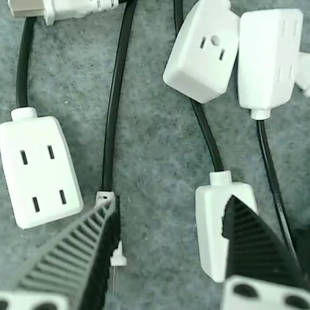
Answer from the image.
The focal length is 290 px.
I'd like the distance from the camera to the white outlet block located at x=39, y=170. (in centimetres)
13.4 centimetres
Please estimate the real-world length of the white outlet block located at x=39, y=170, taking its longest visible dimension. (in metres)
0.050 metres
